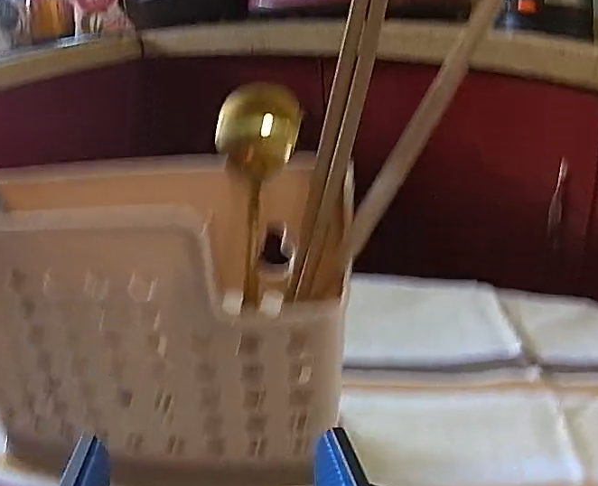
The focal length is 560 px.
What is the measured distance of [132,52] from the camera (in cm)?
87.3

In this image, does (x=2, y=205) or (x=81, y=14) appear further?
(x=81, y=14)

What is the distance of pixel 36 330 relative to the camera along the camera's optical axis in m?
0.216

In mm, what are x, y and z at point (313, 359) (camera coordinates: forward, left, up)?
(214, -6, -45)

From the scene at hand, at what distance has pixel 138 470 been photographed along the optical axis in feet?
0.808

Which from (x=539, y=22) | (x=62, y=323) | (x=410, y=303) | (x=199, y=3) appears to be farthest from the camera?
(x=199, y=3)

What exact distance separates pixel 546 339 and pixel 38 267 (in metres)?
0.355

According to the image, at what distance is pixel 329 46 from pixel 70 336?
0.562 m

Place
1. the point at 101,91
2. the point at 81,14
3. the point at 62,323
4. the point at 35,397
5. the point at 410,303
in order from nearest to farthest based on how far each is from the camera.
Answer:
the point at 62,323 < the point at 35,397 < the point at 410,303 < the point at 101,91 < the point at 81,14

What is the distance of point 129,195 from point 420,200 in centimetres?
49.1

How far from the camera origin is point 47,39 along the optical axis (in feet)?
3.674

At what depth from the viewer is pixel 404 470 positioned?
0.865 ft

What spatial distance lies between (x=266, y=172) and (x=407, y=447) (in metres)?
0.160

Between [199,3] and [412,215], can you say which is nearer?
[412,215]

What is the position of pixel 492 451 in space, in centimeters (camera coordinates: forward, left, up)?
(27.1, -10.8, -10.8)

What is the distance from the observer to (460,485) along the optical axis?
0.251m

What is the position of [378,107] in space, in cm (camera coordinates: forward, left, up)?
(67.7, -10.2, 17.0)

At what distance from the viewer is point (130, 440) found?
23.9cm

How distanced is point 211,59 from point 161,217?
2.268 ft

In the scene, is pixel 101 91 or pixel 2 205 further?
pixel 101 91

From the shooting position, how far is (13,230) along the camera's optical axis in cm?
19.4

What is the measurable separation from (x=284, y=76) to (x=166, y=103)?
25.8cm

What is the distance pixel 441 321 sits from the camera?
1.367 ft
